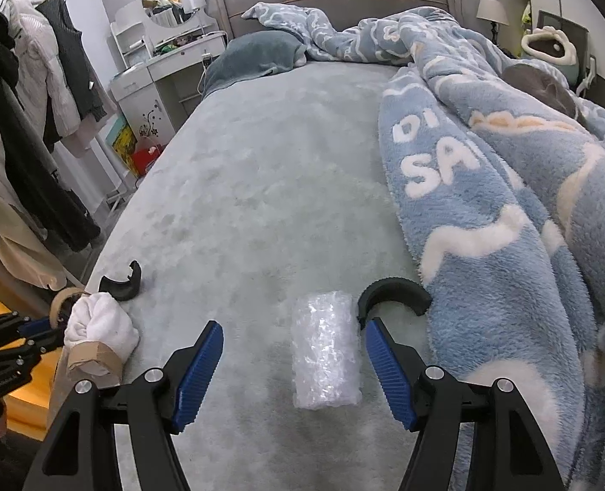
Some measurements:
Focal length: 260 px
The rumpled blue blanket at (498, 188) sits 131 mm from the camera.
The distance of the spot at pixel (163, 190) from the grey-blue pillow at (260, 58) is about 739 mm.
Seen from the camera, of the white dressing table at (167, 73) and the grey-blue pillow at (260, 58) the further one is the white dressing table.
The depth of the spot at pixel (113, 189) exceeds that of the spot at pixel (439, 392) by 1139 mm.
In camera coordinates, the wide bed at (260, 188) has a depth of 271 mm.
